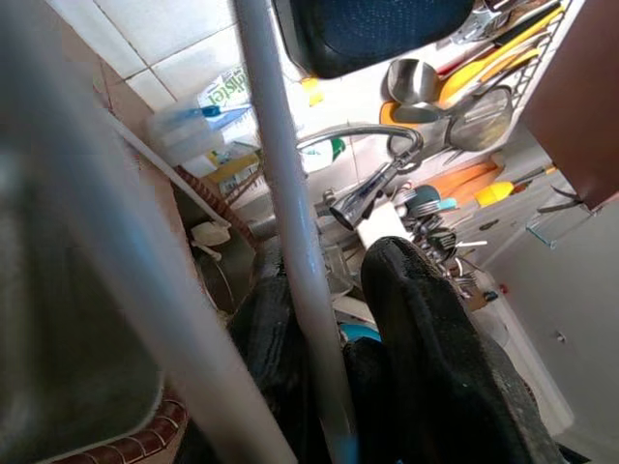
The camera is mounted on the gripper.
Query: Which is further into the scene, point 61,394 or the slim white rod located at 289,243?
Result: Point 61,394.
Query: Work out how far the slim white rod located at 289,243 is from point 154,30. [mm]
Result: 478 mm.
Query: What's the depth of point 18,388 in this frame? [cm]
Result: 34.6 cm.
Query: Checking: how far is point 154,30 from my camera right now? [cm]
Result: 44.4 cm.
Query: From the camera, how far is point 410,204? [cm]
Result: 85.6 cm.
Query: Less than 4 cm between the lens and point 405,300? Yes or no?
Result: No.
